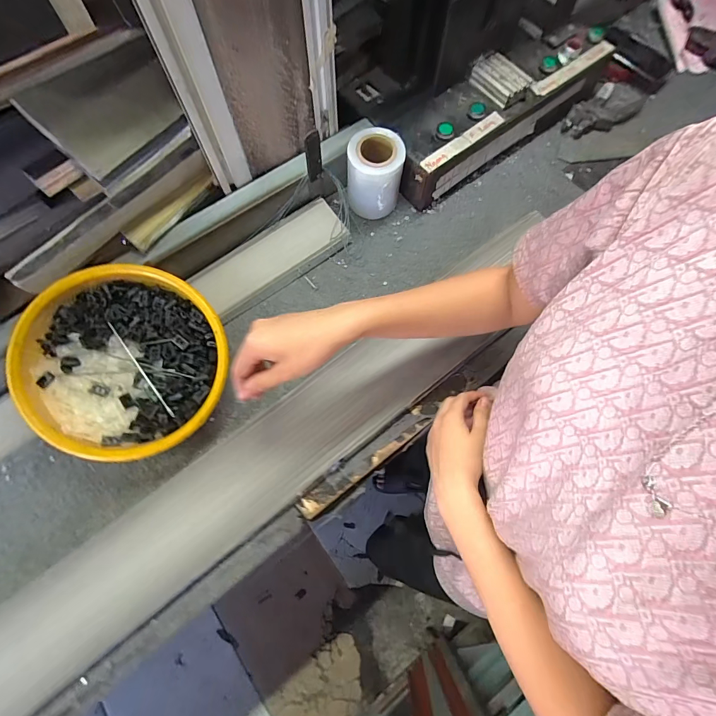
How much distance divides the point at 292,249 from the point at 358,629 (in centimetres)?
126.2

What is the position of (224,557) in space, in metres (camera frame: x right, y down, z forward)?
(-0.166, 0.248, 0.455)

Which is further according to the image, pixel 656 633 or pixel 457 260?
pixel 457 260

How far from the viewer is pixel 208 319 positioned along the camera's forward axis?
0.472 m

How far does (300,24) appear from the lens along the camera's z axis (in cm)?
40.9

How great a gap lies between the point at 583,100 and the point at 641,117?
0.116 meters

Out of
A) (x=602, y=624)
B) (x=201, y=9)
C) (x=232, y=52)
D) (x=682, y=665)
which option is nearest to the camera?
(x=682, y=665)

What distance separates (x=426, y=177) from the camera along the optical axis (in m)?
0.569

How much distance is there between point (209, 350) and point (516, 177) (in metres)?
0.606

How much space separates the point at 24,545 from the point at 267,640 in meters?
1.019

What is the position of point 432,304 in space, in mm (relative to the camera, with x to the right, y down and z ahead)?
(81, -58, 395)

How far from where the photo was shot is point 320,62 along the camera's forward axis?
465 millimetres

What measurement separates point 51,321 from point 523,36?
849 mm

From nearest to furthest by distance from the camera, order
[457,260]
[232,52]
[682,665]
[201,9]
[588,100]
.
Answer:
[682,665] → [201,9] → [232,52] → [457,260] → [588,100]

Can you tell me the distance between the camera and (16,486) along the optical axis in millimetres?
483

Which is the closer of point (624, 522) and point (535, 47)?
point (624, 522)

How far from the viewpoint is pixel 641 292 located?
0.732ft

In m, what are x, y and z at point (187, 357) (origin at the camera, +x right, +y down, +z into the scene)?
(-0.224, -0.001, 0.481)

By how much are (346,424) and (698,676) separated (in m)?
0.382

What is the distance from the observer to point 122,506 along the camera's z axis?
48.4 centimetres

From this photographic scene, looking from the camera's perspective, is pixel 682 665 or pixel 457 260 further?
pixel 457 260

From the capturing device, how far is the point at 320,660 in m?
1.202

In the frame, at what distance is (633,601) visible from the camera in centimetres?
19.0
